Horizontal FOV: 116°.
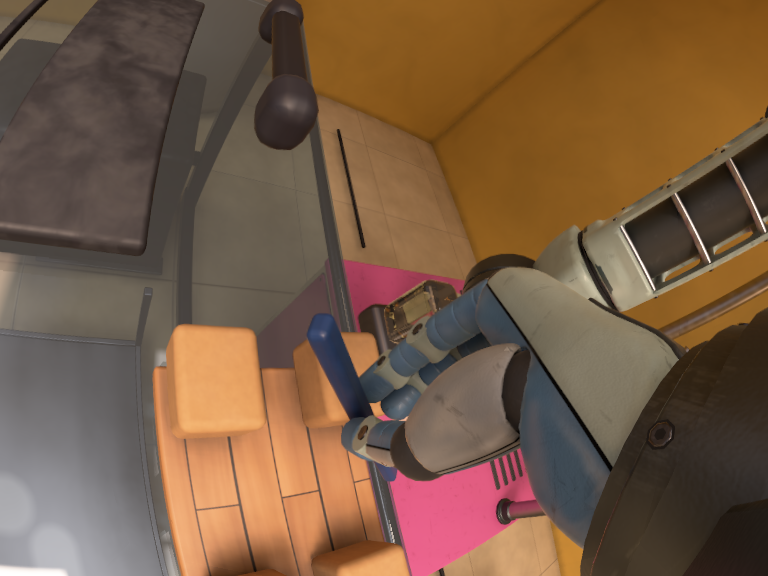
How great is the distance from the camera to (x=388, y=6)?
1.516 meters

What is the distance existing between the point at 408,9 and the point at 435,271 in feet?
4.495

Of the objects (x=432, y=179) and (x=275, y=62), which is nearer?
(x=275, y=62)

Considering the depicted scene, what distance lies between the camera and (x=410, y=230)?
74.31 inches

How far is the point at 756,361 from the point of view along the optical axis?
27 millimetres

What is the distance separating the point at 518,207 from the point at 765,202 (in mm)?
1853

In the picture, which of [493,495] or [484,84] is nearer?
[493,495]

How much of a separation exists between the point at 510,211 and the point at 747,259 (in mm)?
1286

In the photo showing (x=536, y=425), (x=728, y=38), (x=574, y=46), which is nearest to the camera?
(x=536, y=425)

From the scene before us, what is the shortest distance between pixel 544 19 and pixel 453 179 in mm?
1196

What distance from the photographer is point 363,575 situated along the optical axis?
21.4 centimetres

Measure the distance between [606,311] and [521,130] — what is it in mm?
2236

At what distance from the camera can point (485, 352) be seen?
8.1cm

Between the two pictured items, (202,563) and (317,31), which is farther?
(317,31)

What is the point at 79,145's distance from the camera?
0.259 m

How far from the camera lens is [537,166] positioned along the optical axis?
1.883 m

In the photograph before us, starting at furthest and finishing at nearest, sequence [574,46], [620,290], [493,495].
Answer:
[574,46] → [493,495] → [620,290]

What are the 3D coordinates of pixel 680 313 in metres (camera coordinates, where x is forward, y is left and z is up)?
(1.260, -1.262, -0.109)

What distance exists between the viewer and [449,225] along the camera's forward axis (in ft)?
7.094

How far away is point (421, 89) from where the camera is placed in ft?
6.796

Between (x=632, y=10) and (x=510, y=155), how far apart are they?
1.197m

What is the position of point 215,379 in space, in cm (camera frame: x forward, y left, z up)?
(22.2, 10.9, -5.9)

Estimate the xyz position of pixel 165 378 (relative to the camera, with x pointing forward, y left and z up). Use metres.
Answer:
(0.245, 0.164, -0.068)
